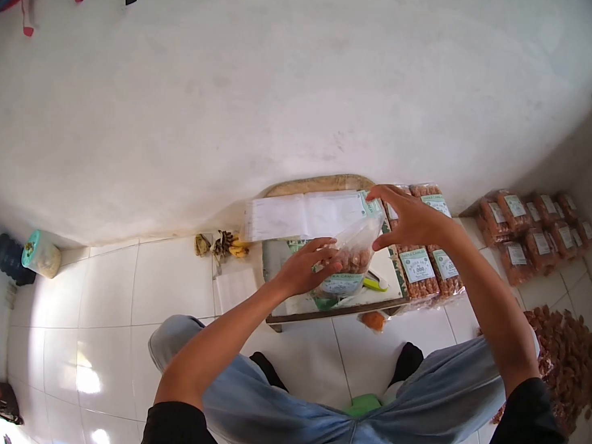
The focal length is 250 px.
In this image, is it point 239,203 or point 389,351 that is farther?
point 239,203

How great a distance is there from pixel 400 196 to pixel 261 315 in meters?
0.294

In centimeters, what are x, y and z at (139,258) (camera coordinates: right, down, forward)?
(-72.3, 15.7, 97.4)

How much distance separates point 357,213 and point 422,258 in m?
0.250

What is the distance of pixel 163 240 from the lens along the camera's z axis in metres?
1.016

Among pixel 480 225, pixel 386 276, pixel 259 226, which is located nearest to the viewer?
pixel 386 276

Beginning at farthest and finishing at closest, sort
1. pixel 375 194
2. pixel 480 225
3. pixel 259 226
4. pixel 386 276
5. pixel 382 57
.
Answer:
pixel 480 225 > pixel 259 226 > pixel 386 276 > pixel 382 57 > pixel 375 194

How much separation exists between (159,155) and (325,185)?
546 mm

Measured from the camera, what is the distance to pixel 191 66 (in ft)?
1.520

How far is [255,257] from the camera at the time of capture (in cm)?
91.2

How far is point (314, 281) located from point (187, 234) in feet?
2.370

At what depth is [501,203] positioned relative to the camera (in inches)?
29.94

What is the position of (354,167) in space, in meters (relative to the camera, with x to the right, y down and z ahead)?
(0.182, -0.172, 0.755)

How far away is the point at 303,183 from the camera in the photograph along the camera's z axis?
789 millimetres

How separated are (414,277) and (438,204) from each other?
27.0 centimetres

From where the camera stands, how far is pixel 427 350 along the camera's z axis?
63.7cm

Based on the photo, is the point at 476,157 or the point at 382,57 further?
the point at 476,157

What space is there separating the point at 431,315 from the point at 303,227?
527 mm

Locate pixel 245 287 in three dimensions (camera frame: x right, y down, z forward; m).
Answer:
(-0.181, 0.231, 0.848)

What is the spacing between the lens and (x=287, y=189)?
795mm

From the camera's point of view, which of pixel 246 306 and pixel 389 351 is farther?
pixel 389 351

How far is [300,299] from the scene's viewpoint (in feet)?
2.107

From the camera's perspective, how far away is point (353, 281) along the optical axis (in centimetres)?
53.4
